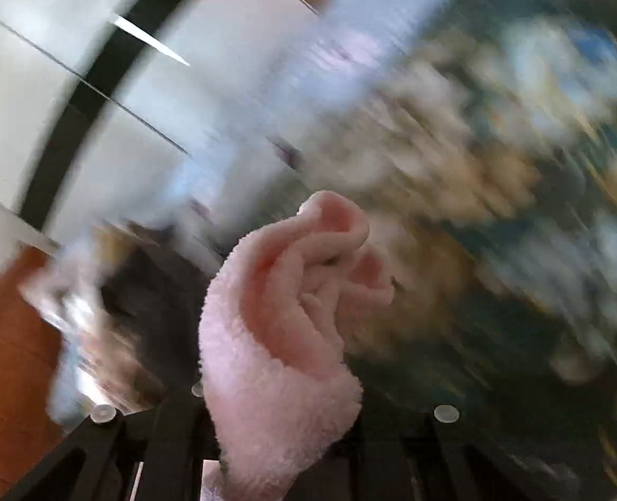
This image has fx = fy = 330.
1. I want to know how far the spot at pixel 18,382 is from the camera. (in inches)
34.8
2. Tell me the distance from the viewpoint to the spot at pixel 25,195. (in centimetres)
144.9
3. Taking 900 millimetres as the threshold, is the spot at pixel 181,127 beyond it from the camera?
yes
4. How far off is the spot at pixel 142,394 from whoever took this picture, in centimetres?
37.7
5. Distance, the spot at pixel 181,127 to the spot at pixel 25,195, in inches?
45.3
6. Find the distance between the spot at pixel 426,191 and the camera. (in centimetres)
29.8
